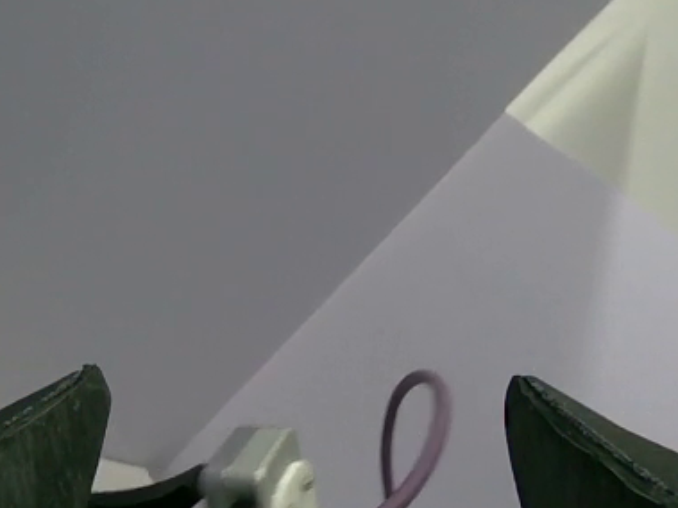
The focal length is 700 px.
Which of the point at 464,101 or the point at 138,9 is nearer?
the point at 138,9

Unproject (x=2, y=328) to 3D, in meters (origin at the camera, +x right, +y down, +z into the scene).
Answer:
(-0.426, 0.094, 0.874)

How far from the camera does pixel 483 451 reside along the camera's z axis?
985 millimetres

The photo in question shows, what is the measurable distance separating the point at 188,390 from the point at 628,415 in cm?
67.7

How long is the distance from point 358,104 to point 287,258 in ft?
0.860

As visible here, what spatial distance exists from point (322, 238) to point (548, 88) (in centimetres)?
51.3

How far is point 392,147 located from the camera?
3.586 ft

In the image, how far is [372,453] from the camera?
41.81 inches

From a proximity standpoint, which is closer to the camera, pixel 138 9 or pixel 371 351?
pixel 138 9

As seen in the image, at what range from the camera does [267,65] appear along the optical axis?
87.9 cm

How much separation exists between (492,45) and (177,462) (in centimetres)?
87.5

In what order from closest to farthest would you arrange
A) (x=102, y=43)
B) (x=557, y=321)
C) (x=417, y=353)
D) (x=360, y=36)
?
(x=102, y=43)
(x=360, y=36)
(x=557, y=321)
(x=417, y=353)

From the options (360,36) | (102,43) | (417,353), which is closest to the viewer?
(102,43)

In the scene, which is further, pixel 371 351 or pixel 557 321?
pixel 371 351

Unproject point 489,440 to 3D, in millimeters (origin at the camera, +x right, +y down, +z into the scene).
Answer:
(215, 268, 989)

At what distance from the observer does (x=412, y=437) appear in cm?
104.9

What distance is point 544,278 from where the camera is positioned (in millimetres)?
1059

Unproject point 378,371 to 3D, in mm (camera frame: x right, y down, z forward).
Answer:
(63, 189, 1119)

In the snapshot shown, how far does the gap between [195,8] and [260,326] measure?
1.776ft

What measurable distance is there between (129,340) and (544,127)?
2.605 ft

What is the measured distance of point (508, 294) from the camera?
1073 mm

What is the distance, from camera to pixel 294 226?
106.7cm

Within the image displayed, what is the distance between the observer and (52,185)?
2.642 feet
